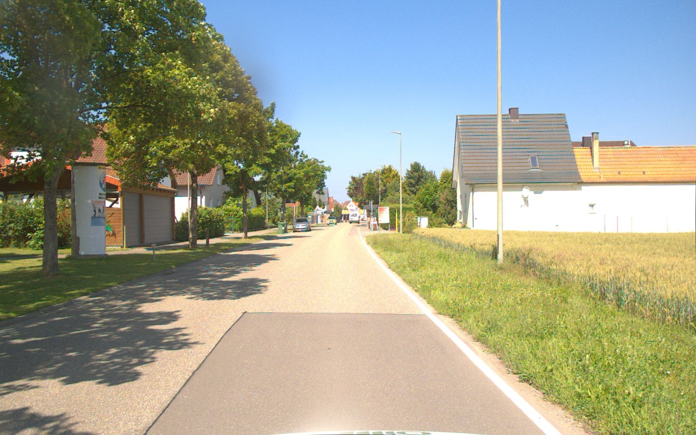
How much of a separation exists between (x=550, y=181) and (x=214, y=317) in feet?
140

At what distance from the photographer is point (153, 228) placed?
110 feet

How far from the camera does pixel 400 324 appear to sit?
8.36m

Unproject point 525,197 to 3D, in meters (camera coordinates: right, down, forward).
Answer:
(14.01, -1.26, 47.71)

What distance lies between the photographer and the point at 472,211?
157 ft

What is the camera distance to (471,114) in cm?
5147

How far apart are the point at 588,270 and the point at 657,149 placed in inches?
1730

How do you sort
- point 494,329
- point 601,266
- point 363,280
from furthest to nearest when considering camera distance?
1. point 363,280
2. point 601,266
3. point 494,329

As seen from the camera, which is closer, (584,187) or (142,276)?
(142,276)

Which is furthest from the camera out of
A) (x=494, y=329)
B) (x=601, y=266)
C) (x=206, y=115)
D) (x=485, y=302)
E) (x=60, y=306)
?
(x=206, y=115)

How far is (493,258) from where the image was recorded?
59.9ft

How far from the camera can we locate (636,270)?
10.1 metres

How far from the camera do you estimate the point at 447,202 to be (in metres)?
58.8

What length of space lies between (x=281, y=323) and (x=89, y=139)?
6799mm

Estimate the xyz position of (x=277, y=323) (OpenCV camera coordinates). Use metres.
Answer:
(-1.10, 1.50, 8.40)

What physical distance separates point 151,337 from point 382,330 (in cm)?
298

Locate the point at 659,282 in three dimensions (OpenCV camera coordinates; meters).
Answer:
(4.66, 1.00, 8.93)

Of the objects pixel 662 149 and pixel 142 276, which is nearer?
pixel 142 276

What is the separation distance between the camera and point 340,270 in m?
16.3

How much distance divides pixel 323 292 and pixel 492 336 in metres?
5.04

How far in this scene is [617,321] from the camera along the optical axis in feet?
25.7

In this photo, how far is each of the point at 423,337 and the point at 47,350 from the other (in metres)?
4.54

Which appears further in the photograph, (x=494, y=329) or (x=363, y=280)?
(x=363, y=280)
